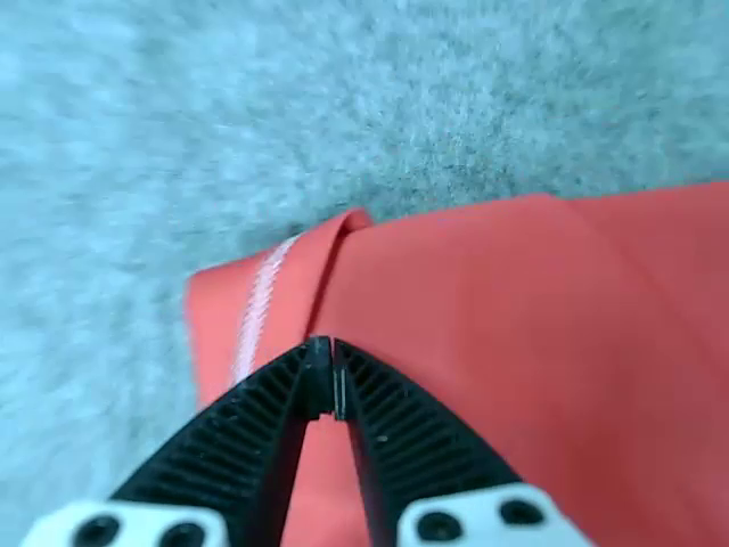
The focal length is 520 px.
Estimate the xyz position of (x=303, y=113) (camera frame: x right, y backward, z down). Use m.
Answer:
(-0.014, -0.154, -0.046)

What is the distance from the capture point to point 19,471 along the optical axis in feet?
0.568

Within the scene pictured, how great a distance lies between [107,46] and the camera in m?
0.153

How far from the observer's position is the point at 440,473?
84 millimetres

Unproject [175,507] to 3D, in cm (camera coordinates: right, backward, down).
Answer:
(-2.6, -7.7, 3.5)

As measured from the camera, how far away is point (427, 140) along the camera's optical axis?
0.154m

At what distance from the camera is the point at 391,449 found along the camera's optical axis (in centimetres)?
9.1

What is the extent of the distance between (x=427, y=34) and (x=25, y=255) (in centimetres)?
13.9

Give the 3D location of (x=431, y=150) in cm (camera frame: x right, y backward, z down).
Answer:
(2.4, -15.5, -3.5)

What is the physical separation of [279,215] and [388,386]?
0.233 ft

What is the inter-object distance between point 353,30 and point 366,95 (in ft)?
0.061

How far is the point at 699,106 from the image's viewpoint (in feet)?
0.498

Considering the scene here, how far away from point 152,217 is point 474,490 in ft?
0.405

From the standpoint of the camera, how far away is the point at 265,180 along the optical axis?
6.18 inches

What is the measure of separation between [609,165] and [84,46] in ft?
0.522

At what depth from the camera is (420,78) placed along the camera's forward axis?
0.499 ft

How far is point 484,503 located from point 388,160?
0.104 meters

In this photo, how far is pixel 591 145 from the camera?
154 millimetres
